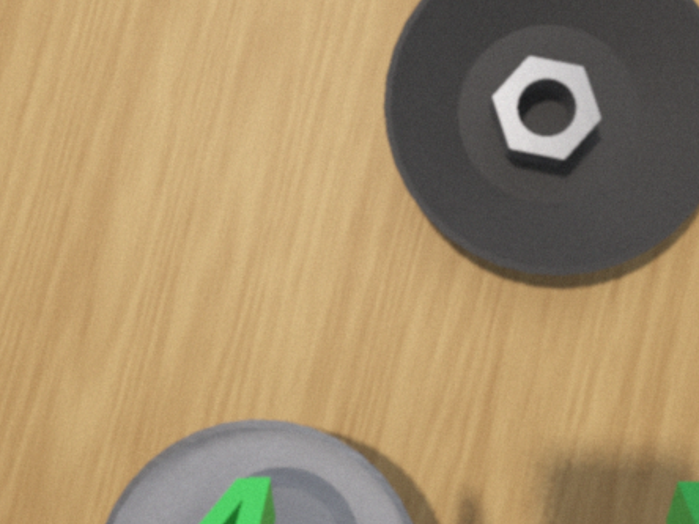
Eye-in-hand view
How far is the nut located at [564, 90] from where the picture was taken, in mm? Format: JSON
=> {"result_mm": 277}
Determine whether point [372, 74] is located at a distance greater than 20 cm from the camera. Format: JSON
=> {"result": true}
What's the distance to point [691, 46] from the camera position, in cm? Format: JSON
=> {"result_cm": 27}
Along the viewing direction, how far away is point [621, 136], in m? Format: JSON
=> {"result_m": 0.29}
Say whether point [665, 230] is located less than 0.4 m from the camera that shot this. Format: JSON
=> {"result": true}
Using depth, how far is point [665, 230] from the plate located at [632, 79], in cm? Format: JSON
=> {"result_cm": 7}
